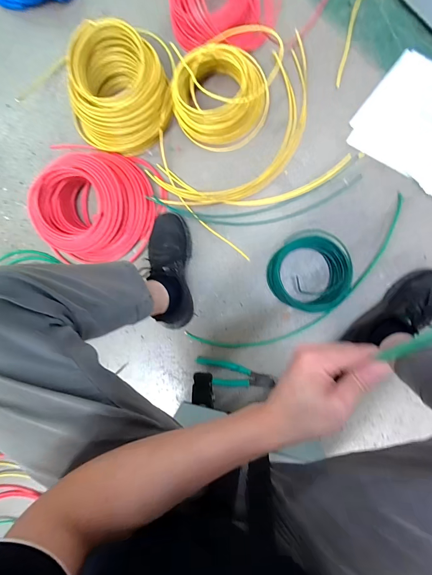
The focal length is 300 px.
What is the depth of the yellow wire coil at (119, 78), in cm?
70.2
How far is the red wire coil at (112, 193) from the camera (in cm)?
71.7
